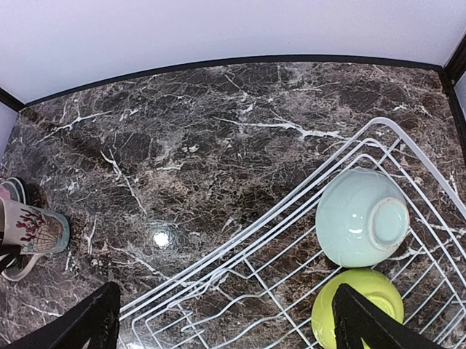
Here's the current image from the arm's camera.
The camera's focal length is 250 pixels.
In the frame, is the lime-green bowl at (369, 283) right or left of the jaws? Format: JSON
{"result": "right"}
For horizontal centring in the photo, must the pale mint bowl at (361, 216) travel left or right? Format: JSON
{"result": "left"}
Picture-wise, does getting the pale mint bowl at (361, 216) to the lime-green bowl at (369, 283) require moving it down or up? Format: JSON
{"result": "down"}
